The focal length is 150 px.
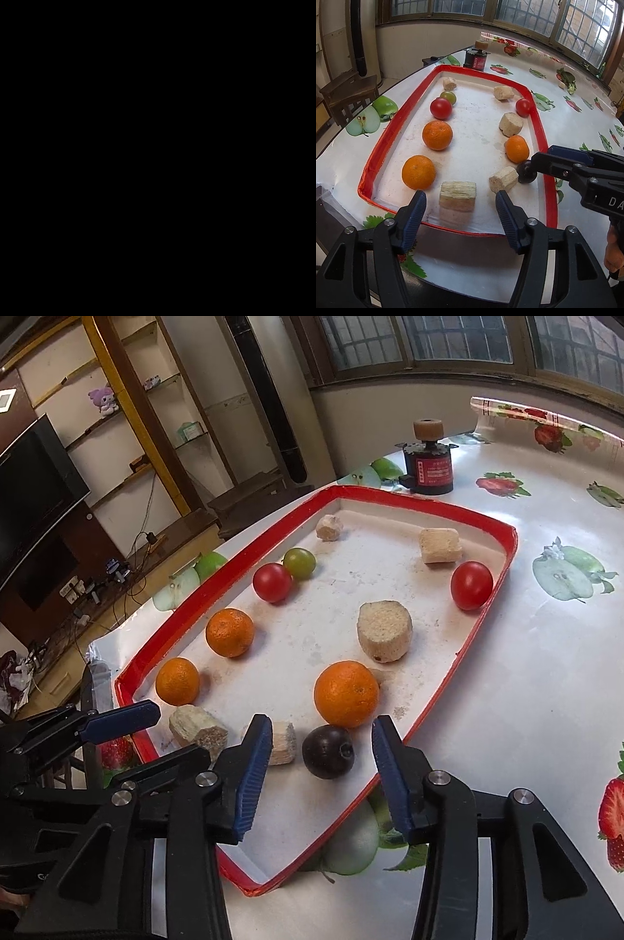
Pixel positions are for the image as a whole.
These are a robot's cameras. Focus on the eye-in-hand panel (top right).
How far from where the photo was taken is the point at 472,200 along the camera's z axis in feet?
0.416

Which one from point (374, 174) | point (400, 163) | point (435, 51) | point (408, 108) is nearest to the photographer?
point (374, 174)

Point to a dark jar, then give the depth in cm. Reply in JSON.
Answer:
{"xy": [475, 59], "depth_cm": 32.0}

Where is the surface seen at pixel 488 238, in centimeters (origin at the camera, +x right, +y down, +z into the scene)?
(2.0, 8.5, 13.0)

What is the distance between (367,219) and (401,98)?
196 mm

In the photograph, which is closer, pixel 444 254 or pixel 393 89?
pixel 444 254

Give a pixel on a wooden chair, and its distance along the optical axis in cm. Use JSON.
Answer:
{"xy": [349, 94], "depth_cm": 66.2}

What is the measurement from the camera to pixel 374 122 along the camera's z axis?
7.11 inches

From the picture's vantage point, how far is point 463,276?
10.2 cm

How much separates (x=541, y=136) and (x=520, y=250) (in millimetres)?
184

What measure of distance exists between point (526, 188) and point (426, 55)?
173.9 cm

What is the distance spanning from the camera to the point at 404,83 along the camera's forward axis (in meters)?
0.231

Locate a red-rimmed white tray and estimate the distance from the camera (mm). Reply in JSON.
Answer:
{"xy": [539, 132], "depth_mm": 214}

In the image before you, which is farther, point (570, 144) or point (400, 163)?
point (570, 144)

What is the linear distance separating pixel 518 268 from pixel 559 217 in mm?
89

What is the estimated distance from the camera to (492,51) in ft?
1.719

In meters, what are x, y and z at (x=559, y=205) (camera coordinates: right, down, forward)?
(0.127, 0.071, 0.168)

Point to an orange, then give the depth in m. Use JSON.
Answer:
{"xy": [517, 149], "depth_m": 0.173}

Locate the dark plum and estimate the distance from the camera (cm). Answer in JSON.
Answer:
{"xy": [526, 172], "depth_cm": 16.1}

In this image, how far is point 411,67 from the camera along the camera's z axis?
4.948 ft

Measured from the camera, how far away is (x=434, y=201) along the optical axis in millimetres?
143

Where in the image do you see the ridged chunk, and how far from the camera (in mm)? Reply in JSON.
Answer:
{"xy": [458, 196], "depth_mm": 126}

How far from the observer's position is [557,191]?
7.07 inches
